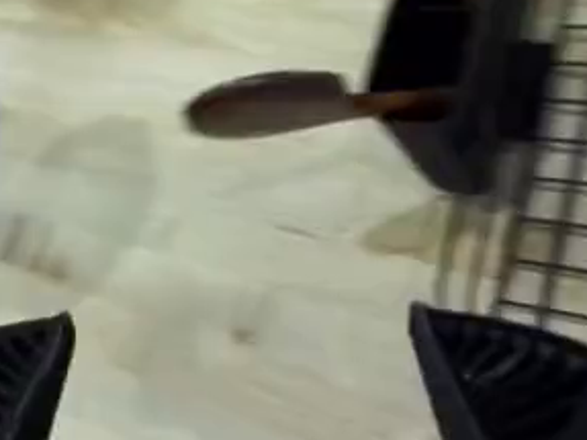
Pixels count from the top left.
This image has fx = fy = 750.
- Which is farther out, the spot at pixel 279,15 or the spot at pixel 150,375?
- the spot at pixel 279,15
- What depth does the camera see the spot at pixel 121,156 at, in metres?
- 0.618 m
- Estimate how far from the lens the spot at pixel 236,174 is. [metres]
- 0.573 m
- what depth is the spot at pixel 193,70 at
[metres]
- 0.626 m
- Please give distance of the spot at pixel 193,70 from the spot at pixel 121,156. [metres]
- 0.093 m
